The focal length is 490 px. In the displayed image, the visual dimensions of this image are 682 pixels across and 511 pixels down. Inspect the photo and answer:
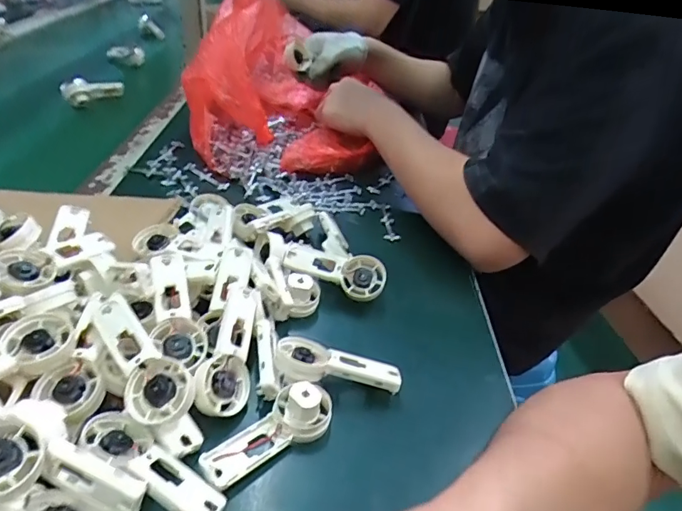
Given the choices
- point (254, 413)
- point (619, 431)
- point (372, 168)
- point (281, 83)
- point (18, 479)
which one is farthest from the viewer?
point (281, 83)

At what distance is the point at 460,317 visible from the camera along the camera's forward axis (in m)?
0.442

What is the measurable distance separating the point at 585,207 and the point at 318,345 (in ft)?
1.112

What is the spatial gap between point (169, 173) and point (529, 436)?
0.488 meters

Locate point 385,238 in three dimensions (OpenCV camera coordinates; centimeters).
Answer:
(4.9, -1.9, 54.0)

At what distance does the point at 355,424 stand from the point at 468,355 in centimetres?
11.5

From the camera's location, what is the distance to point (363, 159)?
63.6 cm

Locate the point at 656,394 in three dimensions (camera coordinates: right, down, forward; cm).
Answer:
(19.3, 8.5, 30.0)

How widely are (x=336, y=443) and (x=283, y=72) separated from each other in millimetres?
637

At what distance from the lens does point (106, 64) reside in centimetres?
96.7

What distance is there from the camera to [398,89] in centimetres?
83.1

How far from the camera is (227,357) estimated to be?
0.342 meters

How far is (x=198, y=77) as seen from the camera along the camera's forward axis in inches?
25.14

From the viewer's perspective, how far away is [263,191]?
58.0 centimetres

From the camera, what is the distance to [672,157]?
1.805 feet

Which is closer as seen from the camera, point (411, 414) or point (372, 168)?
point (411, 414)

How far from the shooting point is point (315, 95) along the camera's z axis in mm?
781

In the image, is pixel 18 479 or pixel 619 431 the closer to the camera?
pixel 18 479

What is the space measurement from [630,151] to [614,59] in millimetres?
111

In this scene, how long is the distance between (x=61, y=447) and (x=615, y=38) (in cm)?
51.5

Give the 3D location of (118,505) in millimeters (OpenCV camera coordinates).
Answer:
(-122, 137, 268)

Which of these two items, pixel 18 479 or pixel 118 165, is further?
pixel 118 165

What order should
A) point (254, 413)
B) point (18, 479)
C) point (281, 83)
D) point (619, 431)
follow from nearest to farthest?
point (18, 479) < point (619, 431) < point (254, 413) < point (281, 83)
